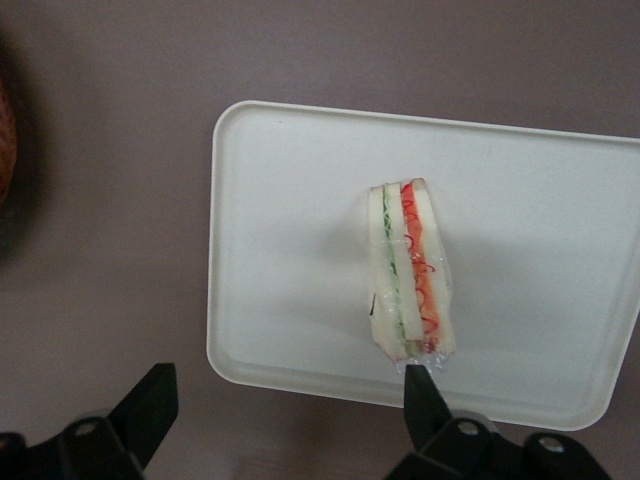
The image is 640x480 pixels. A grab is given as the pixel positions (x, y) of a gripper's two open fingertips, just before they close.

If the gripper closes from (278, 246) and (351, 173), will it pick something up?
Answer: No

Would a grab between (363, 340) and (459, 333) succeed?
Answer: Yes

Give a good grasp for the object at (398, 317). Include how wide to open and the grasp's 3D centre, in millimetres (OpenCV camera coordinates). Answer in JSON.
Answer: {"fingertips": [[363, 304], [460, 298]], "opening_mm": 70, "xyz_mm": [65, 41, 284]}

